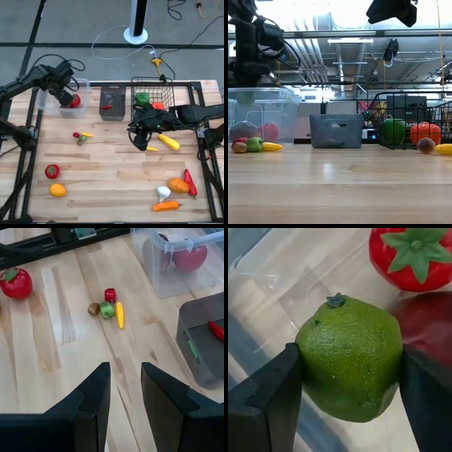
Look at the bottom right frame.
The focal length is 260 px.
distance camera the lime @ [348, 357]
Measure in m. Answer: 0.088 m or so.
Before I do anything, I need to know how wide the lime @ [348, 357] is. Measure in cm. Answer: About 4.0 cm across.
